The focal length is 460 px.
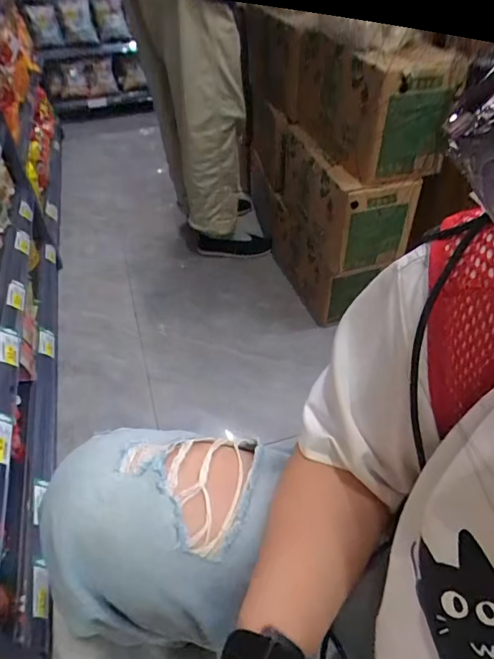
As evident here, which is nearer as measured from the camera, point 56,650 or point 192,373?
point 56,650

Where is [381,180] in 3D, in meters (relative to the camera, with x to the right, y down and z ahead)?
(0.295, -0.327, 1.005)

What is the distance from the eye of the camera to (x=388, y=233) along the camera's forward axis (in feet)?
3.652

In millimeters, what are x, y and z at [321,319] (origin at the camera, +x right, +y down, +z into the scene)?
(228, -30, 1408)

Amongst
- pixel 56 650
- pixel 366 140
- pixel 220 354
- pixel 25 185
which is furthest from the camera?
pixel 25 185

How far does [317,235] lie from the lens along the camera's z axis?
120.2 cm

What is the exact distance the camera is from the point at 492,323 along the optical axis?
0.269m

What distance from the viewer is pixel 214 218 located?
1640 mm

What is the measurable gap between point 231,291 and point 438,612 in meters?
1.511

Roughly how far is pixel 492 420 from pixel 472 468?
0.030 metres

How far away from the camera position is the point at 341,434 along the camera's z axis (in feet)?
1.289

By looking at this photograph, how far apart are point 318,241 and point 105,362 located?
2.162ft

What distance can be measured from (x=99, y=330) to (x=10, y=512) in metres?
0.713

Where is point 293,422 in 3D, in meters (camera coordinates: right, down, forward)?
(0.113, 0.229, 1.122)

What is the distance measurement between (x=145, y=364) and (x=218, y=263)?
0.633 metres

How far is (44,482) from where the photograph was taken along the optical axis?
2.970 feet

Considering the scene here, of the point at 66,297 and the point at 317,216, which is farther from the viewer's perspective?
the point at 66,297

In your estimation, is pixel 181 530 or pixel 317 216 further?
pixel 317 216

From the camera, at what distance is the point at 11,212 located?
1.344 metres

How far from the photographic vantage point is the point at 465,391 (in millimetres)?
302

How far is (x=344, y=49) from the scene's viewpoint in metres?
1.003

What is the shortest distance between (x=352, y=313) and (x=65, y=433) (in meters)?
1.005

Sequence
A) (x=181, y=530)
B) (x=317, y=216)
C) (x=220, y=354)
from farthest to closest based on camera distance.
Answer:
(x=220, y=354), (x=317, y=216), (x=181, y=530)
